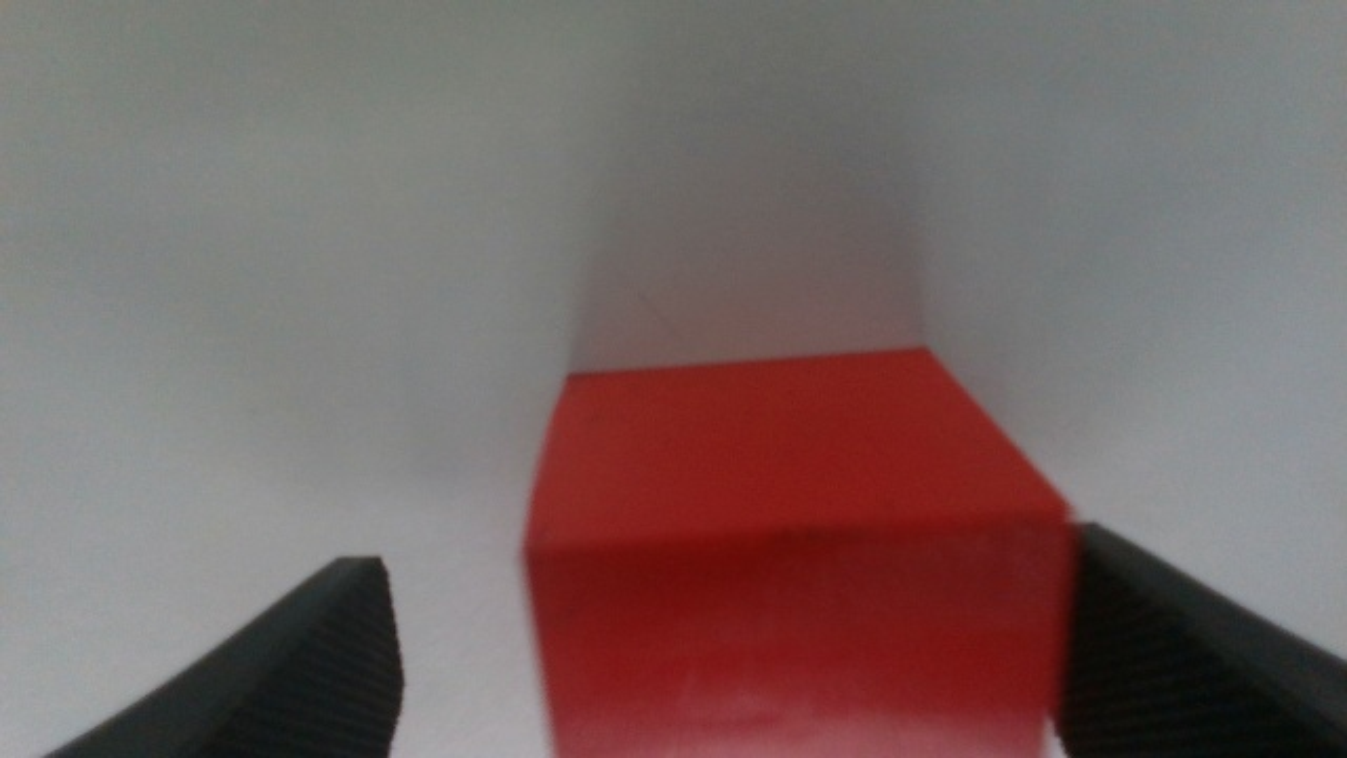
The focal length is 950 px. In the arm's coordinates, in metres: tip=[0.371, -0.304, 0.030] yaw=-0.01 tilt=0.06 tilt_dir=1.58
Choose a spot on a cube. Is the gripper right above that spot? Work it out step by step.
Cube: pixel (790, 548)
Going straight down, the gripper lands at: (713, 612)
Error right in the image ~ 0.007 m
Error up in the image ~ 0.021 m
Image right, in the arm's axes = (cos(yaw), sin(yaw)) = (cos(-0.01), sin(-0.01)) = (1.000, -0.010)
Image up, in the arm's axes = (-sin(yaw), cos(yaw)) = (0.010, 1.000)
Move = error right * image right + error up * image up = 0.007 * (1.000, -0.010) + 0.021 * (0.010, 1.000) = (0.007, 0.021) m
Goal = tip + move = (0.371, -0.304) + (0.007, 0.021) = (0.378, -0.283) m
Distance to move = sqrt(0.007**2 + 0.021**2) = 0.022 m
Lined up (within 0.02 m)? 0.022 >= 0.02, so no
